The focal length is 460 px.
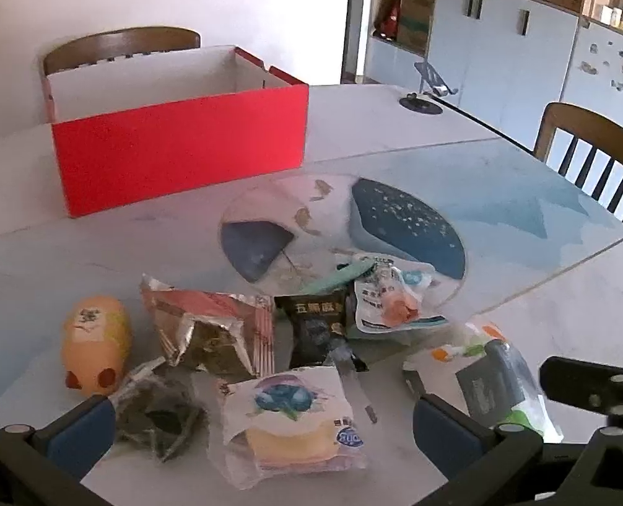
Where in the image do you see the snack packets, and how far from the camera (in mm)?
(270, 347), 316 mm

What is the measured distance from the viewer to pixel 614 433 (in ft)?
0.263

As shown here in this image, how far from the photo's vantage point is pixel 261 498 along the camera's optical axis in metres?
0.237

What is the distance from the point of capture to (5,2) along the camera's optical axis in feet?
2.978

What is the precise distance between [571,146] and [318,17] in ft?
2.985

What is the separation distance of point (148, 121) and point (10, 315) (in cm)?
22.3

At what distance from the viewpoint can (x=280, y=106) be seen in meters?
0.491

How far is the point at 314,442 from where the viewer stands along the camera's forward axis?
232mm

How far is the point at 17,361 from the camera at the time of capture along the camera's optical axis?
0.289 m

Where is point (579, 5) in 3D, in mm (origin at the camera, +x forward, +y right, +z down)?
(1833, 1393, -1279)

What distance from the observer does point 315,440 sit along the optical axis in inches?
9.15

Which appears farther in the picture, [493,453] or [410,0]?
[410,0]

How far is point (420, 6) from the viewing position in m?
2.604

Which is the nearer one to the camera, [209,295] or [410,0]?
[209,295]

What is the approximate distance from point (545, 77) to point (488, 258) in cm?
209.4

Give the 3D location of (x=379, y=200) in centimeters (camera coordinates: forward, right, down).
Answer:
(52.0, 7.7, -6.0)

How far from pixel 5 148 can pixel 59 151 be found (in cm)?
28.4

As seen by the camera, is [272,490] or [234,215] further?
[234,215]
